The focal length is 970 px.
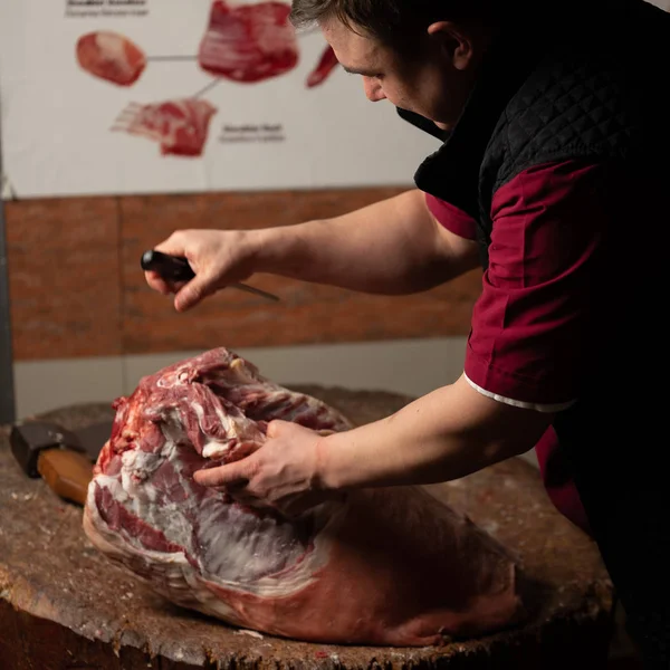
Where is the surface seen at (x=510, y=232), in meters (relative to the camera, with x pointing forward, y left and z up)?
(1.08, -0.19, 0.11)

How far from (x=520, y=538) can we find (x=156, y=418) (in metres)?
0.73

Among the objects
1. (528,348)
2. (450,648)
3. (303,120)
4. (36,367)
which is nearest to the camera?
(528,348)

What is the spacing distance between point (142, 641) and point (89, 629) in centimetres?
8

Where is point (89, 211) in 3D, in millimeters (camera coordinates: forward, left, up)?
(2814, 708, 356)

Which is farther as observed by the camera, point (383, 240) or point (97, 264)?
point (97, 264)

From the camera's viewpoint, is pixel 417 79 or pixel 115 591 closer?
pixel 417 79

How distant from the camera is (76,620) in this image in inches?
56.4

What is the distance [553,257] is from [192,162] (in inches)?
62.4

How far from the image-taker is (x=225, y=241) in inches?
62.9

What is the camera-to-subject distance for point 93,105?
2.40 m

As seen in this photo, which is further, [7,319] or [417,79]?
[7,319]

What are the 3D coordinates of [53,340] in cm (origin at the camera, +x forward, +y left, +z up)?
(294, 85, -2)

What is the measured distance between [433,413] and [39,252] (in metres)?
1.96

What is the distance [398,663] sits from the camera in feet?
4.57

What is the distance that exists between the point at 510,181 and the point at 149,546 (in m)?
0.77

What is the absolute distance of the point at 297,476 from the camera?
1.31 metres

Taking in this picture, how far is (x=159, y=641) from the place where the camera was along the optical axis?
55.0 inches

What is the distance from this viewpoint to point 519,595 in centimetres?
153

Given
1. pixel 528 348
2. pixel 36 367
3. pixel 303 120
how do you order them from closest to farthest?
pixel 528 348, pixel 303 120, pixel 36 367

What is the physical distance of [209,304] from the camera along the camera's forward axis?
118 inches

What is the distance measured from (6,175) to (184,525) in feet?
4.21

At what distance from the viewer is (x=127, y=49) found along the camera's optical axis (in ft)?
7.73
